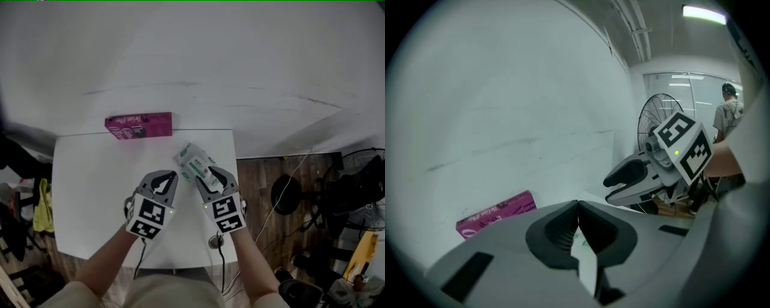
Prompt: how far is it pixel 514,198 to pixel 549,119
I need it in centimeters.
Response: ~28.1 centimeters

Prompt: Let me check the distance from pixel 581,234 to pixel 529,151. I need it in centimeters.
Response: ~29.7 centimeters

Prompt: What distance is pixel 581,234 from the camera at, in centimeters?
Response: ~21.8 centimeters

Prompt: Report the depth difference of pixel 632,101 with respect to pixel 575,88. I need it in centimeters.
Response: ~124.1 centimeters

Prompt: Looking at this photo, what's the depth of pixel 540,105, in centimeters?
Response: ~26.9 centimeters

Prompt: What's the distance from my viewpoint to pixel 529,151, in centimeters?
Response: ~26.1 centimeters

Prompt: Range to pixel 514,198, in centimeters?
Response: ~22.0 centimeters

